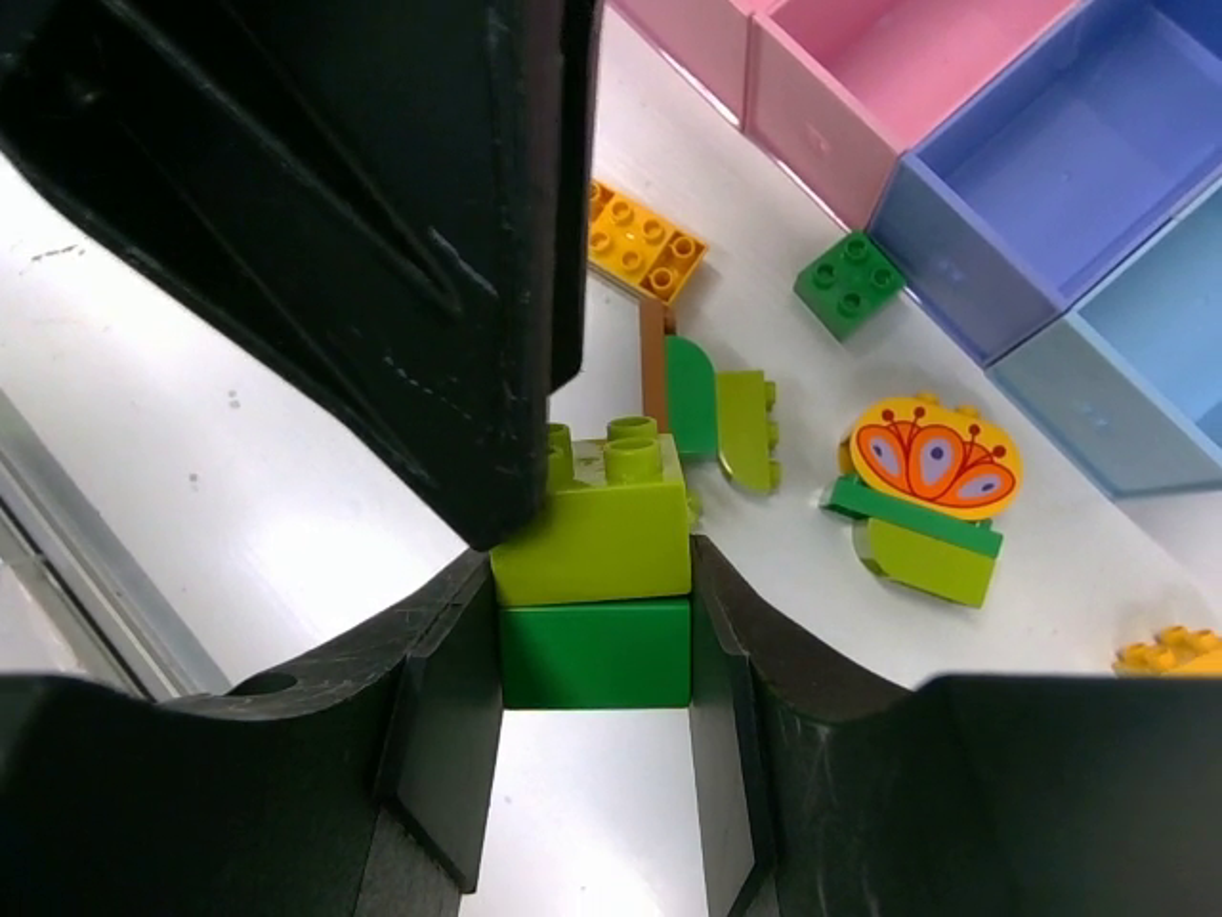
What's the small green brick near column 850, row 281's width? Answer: Roughly 4 centimeters.
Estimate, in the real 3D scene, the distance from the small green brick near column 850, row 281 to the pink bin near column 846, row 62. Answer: Roughly 11 centimeters.
